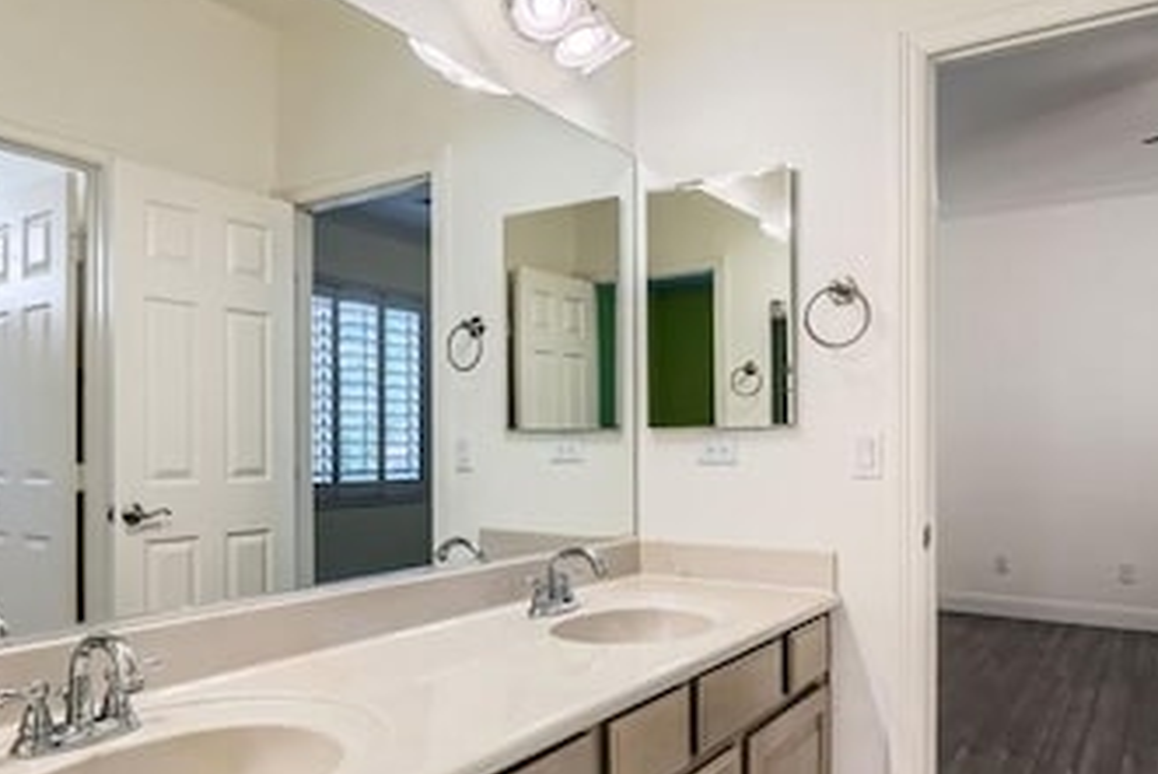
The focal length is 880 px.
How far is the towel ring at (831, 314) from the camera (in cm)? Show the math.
Opposite edges: (837, 277), (837, 352)
True size ≈ 18.0 cm
Size in pixels = 352 - 277 = 75 px
Depth = focal length · true size / size in pixels = 880 · 18.0 / 75 = 211.2 cm
